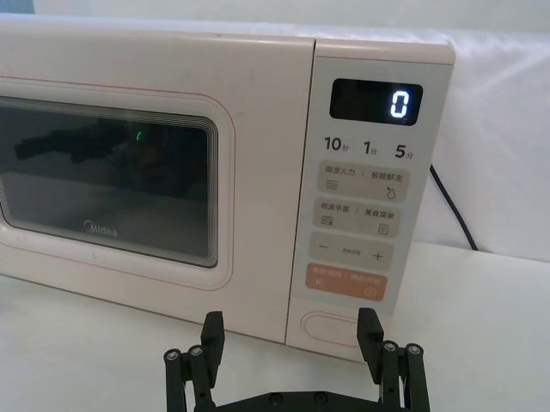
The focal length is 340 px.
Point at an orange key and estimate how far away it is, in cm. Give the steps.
Position in the image: (346, 280)
Endpoints: (306, 274), (384, 289)
Size in the image = √((384 - 306)² + (289 - 274)²) = 79 px
True size ≈ 5.9 cm
Depth = focal length × true size / size in the image = 340 × 5.9 / 79 = 25.4 cm
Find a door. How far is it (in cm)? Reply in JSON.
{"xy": [102, 176], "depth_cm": 28.5}
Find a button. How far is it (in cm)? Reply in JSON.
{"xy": [332, 326], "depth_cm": 27.2}
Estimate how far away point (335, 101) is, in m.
0.21
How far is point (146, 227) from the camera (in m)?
0.29
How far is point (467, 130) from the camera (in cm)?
45.8
